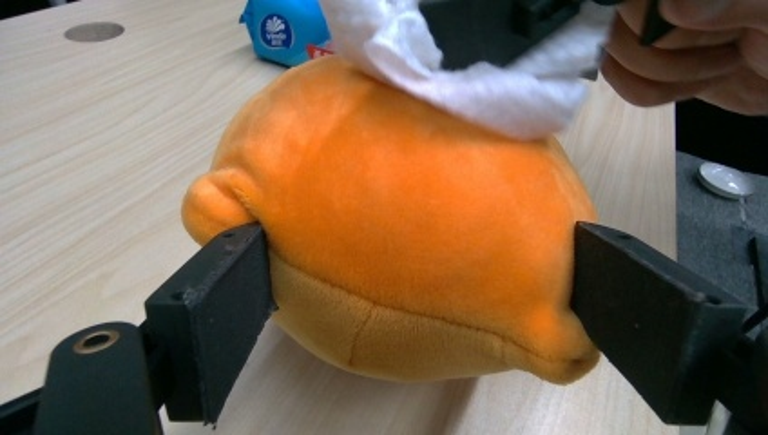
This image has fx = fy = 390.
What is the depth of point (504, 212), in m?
0.082
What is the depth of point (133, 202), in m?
0.225
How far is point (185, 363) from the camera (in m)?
0.062
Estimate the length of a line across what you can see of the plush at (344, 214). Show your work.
True span ≈ 9.0 cm
Endpoints: (213, 165), (567, 298)
Span in pixels = √((567 - 213)² + (298 - 165)²) = 378 px
